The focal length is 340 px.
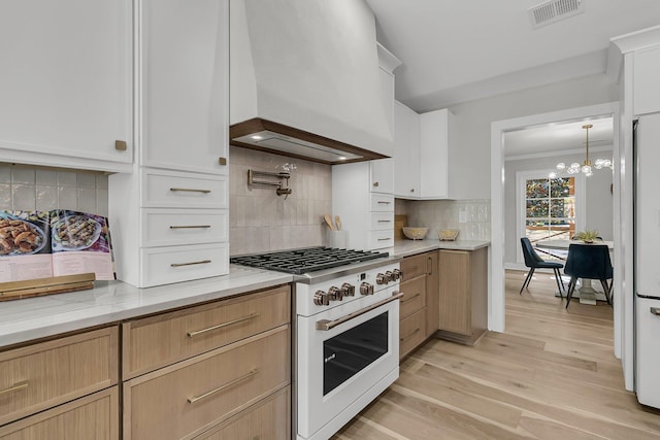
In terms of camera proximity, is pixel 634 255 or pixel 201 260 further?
pixel 634 255

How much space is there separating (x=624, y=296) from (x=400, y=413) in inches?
68.3

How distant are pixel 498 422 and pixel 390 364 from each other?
0.67 m

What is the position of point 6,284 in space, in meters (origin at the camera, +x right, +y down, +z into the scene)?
(-1.04, 0.21, 1.08)

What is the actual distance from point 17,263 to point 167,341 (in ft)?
2.02

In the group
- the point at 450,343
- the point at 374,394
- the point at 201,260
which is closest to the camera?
the point at 201,260

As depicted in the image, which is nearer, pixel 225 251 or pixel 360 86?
pixel 225 251

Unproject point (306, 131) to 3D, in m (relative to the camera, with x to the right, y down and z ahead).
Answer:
(-0.12, -0.46, 1.74)

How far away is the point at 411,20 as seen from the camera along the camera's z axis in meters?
2.67

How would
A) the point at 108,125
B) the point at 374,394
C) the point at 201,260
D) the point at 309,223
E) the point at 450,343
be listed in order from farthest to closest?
the point at 450,343 > the point at 309,223 > the point at 374,394 > the point at 201,260 > the point at 108,125

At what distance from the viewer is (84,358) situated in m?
0.94

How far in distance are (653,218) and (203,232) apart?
8.20 feet

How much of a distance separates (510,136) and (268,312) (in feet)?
17.8

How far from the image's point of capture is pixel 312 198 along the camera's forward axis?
2611 millimetres

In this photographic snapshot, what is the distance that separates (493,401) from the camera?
2137mm

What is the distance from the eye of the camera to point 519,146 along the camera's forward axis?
6340 mm

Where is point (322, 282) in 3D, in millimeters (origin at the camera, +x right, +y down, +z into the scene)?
(-37, 304, 1628)

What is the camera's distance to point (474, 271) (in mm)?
3072

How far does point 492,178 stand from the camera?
3.39m

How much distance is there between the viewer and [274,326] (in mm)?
1492

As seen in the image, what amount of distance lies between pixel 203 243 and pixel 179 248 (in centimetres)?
11

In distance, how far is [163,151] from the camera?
4.54 feet

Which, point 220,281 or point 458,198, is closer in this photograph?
point 220,281
